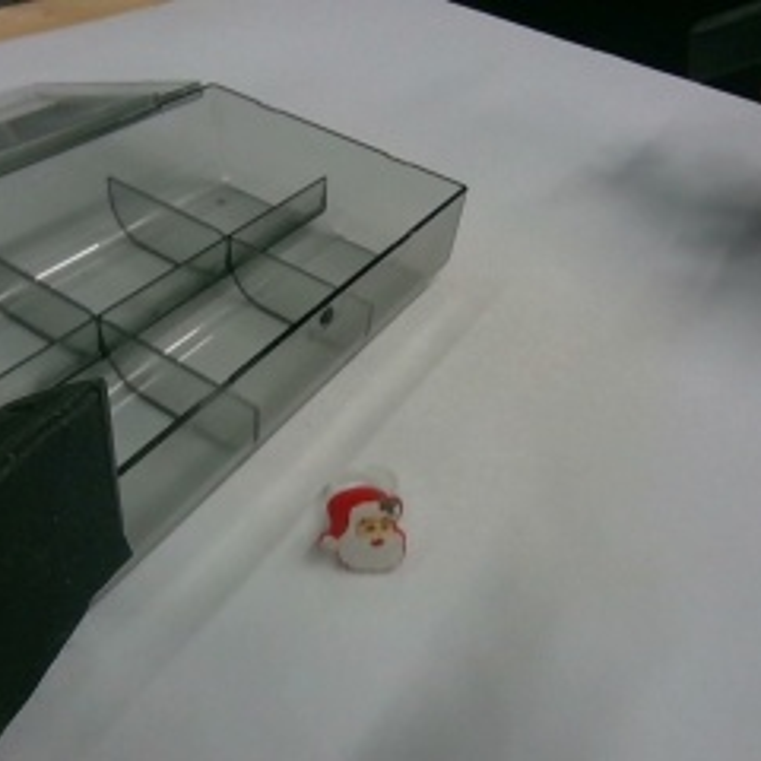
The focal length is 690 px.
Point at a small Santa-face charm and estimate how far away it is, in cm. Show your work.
Position in the image: (363, 537)
Edges: (328, 526), (397, 526)
Size in pixels = 397 - 328 = 69 px
Physical size ≈ 1.8 cm
Depth = focal length × physical size / size in pixels = 690 × 1.8 / 69 = 18.0 cm
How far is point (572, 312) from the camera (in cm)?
28.5
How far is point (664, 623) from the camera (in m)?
0.189
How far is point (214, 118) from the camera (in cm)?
29.4
